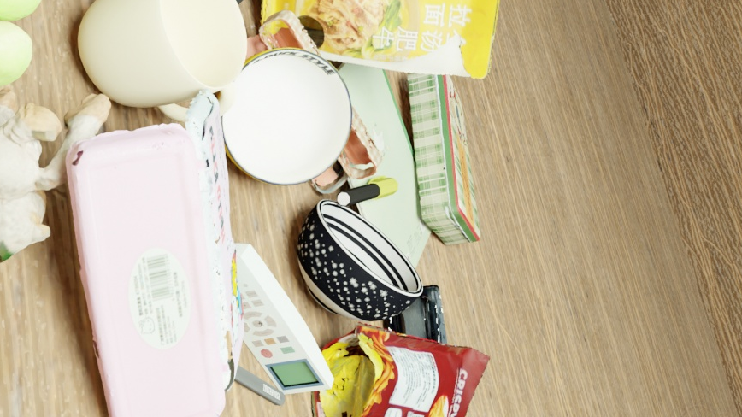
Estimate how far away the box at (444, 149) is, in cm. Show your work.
Edge pixels: (428, 74), (453, 243)
Real size parallel to the image plane ≈ 21.4 cm
Apparent size = sqrt((453 - 428)^2 + (243 - 74)^2) = 171 px
Focal length ≈ 780 px
Distance from the camera = focal length * real size / apparent size = 780 * 21.4 / 171 = 97.6 cm
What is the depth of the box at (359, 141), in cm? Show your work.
Edge pixels: (274, 13), (358, 179)
Real size parallel to the image plane ≈ 17.6 cm
Apparent size = sqrt((358 - 274)^2 + (179 - 13)^2) = 186 px
Distance from the camera = focal length * real size / apparent size = 780 * 17.6 / 186 = 73.8 cm
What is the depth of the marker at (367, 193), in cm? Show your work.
Edge pixels: (336, 198), (397, 183)
Real size parallel to the image plane ≈ 6.3 cm
Apparent size = sqrt((397 - 336)^2 + (198 - 183)^2) = 63 px
Distance from the camera = focal length * real size / apparent size = 780 * 6.3 / 63 = 78.0 cm
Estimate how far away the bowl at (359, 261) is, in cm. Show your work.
Edge pixels: (307, 215), (403, 311)
Real size parallel to the image plane ≈ 12.2 cm
Apparent size = sqrt((403 - 307)^2 + (311 - 215)^2) = 136 px
Distance from the camera = focal length * real size / apparent size = 780 * 12.2 / 136 = 70.0 cm
